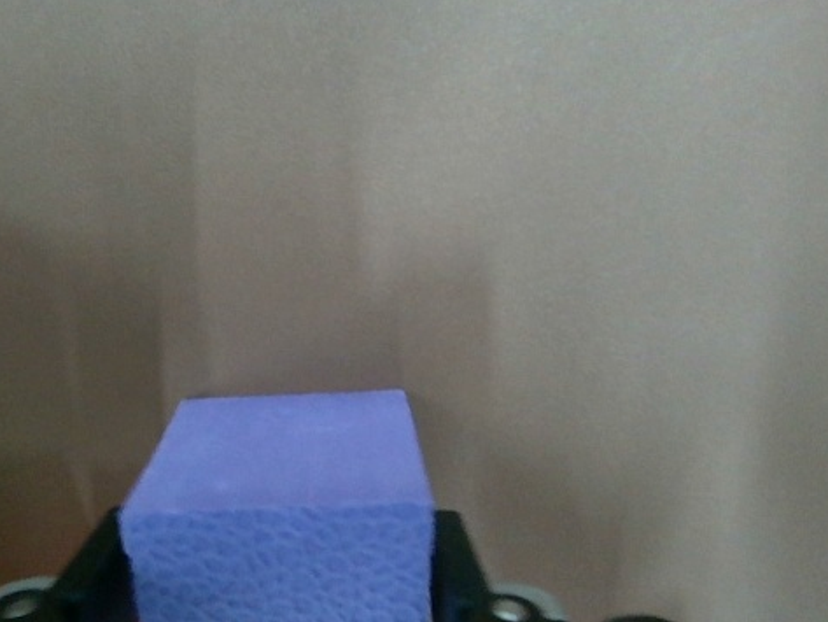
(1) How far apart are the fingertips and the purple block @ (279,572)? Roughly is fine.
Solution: 4 cm.
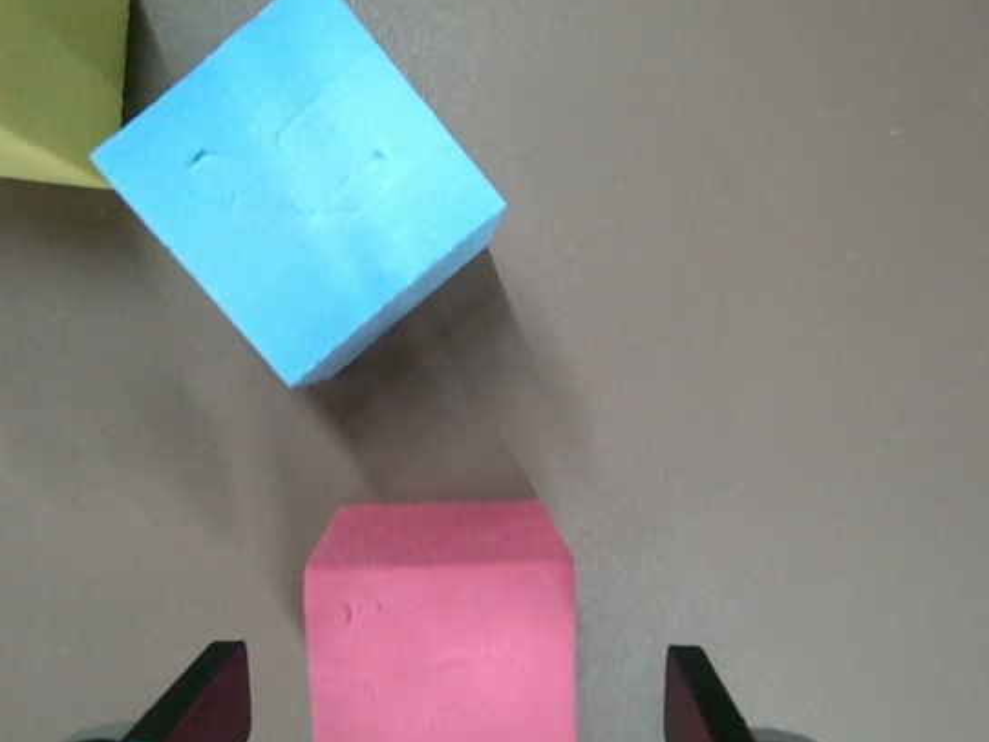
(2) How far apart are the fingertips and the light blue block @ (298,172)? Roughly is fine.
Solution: 12 cm.
